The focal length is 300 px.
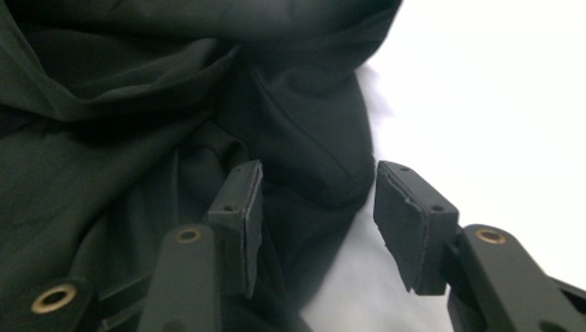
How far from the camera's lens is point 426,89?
0.172 m

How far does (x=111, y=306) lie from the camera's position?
60 millimetres

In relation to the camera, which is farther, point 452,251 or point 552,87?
point 552,87

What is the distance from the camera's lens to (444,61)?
18.3 centimetres

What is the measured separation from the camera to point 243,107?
0.169 m

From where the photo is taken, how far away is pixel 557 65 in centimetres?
17.2

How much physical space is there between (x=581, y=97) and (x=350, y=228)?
14.8cm

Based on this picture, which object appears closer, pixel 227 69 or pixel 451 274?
pixel 451 274

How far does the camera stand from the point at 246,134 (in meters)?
0.163

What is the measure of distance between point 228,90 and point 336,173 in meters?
0.087

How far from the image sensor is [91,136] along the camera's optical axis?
16.1 centimetres

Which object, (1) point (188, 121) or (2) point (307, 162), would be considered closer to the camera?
(2) point (307, 162)

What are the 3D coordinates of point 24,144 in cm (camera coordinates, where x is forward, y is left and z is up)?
(16.0, 14.4, 1.1)

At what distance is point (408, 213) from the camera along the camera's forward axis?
0.078m

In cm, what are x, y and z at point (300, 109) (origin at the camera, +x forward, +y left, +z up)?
(16.3, -0.4, 3.0)

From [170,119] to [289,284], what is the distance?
113mm

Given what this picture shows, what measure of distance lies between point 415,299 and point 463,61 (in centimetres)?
14.7

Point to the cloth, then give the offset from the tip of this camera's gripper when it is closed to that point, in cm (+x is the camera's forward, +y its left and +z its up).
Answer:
[140, 139], offset (4.5, 8.9, 2.1)
